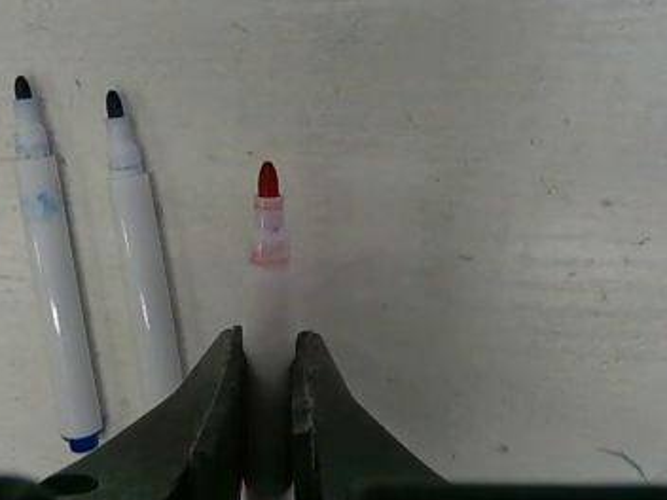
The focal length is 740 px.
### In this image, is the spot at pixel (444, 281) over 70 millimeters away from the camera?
Yes.

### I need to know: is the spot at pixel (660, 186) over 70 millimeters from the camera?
Yes.

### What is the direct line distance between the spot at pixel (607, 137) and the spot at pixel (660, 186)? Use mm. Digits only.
14

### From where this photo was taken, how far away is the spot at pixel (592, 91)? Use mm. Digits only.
142

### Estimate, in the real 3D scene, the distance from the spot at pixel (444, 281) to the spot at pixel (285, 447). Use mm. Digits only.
49

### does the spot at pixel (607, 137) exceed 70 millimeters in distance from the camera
Yes.

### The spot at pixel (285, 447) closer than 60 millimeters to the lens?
No.

